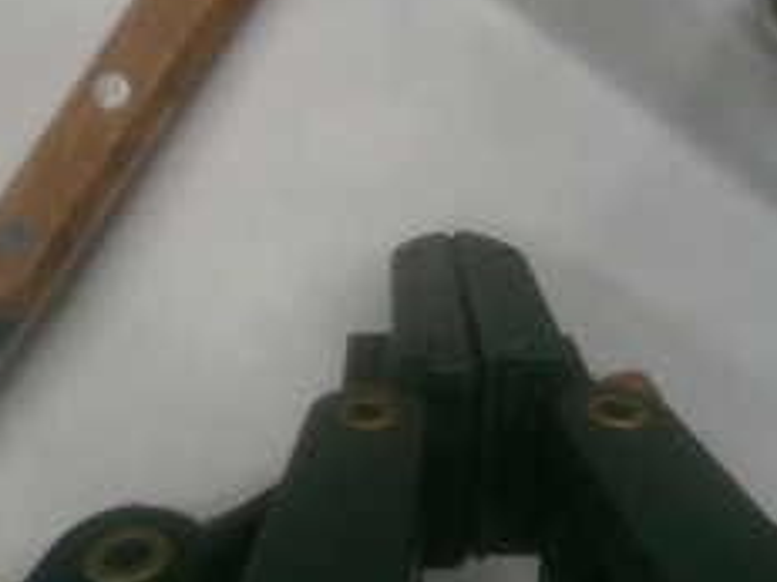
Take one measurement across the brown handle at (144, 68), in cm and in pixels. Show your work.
Actual span ≈ 1.5 cm
Opposite edges: (108, 44), (186, 97)
Apparent span = sqrt((186 - 108)^2 + (97 - 44)^2) = 94 px
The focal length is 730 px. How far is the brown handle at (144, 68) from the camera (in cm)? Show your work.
Distance = focal length * actual span / apparent span = 730 * 1.5 / 94 = 11.6 cm
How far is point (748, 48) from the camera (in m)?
0.124
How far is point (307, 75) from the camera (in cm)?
12.7
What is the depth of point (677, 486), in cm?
5.8
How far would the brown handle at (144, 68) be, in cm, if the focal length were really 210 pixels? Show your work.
Distance = focal length * actual span / apparent span = 210 * 1.5 / 94 = 3.4 cm
